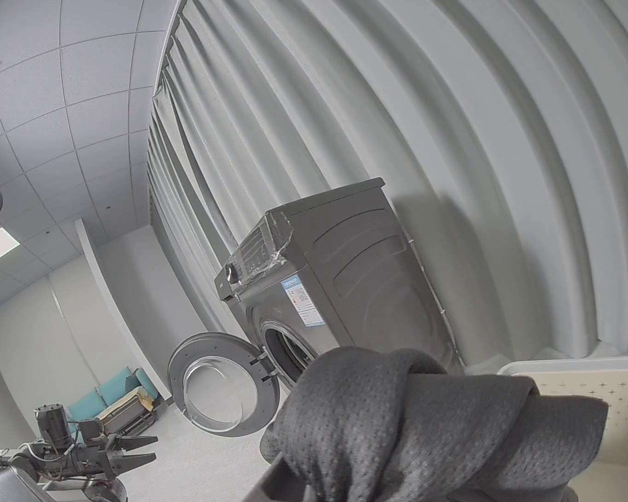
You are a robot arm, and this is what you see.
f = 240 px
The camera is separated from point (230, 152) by 4.7 feet.
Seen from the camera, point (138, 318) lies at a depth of 11.3 feet.
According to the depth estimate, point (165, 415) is 7.6 feet from the camera.
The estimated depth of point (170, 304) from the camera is 12.6 feet.
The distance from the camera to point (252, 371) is 2.7 feet.
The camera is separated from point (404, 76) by 2.1 feet.
